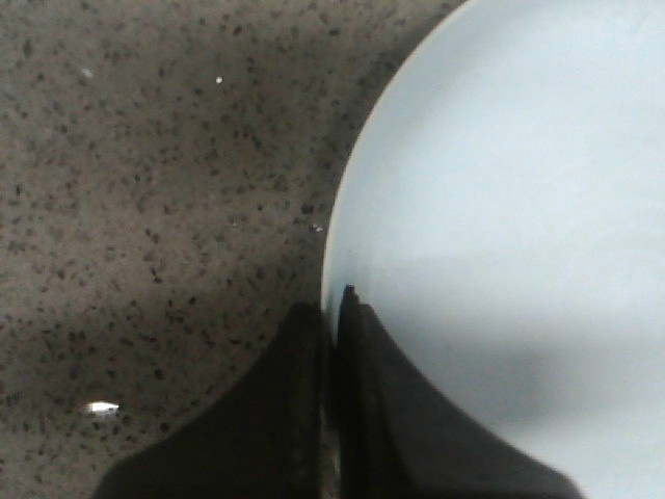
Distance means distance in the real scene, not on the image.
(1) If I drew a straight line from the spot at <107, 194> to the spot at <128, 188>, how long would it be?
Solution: 0.005 metres
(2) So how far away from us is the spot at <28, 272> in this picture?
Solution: 0.126 metres
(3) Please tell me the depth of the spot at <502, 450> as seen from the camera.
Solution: 0.067 metres
